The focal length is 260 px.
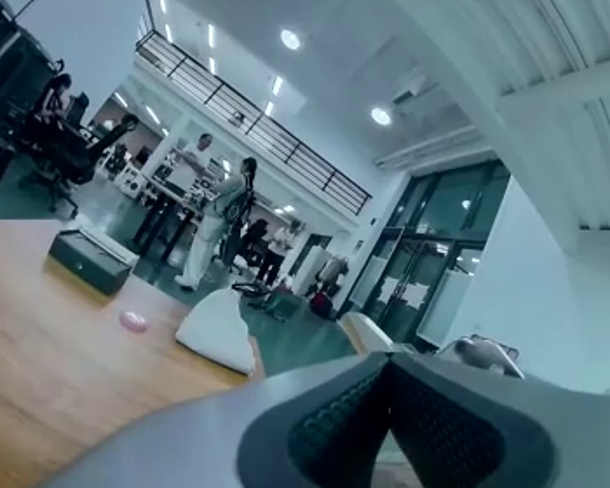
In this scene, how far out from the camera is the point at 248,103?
18.613 ft

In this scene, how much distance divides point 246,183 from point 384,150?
4.43 m

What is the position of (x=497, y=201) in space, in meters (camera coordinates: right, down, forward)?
(3.062, -0.669, 3.426)

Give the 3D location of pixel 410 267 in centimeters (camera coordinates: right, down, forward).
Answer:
(188.3, 45.6, 449.3)

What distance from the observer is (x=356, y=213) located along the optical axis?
616.0 cm

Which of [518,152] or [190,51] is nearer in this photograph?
[518,152]

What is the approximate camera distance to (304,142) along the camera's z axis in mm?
6033

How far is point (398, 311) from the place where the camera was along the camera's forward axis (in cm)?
430.4

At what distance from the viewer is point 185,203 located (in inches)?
108.01

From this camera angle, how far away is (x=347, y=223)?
20.076 ft

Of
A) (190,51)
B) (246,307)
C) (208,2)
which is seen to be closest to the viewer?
(246,307)

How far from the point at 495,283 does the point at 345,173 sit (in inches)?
174.47

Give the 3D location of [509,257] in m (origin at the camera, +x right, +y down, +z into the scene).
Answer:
(2.435, 0.208, 2.537)

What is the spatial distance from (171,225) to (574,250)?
456.9 cm

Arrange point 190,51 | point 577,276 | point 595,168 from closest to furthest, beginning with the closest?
point 595,168
point 577,276
point 190,51

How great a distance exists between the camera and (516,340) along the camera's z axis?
204.6 cm

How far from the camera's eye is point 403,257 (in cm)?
482.8

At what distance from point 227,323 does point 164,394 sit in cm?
43.0

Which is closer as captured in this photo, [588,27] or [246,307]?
[588,27]

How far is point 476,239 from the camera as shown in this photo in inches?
137.33

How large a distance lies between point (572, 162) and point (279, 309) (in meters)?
3.73

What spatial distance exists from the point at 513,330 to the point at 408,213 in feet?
11.69

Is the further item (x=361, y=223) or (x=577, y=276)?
(x=361, y=223)
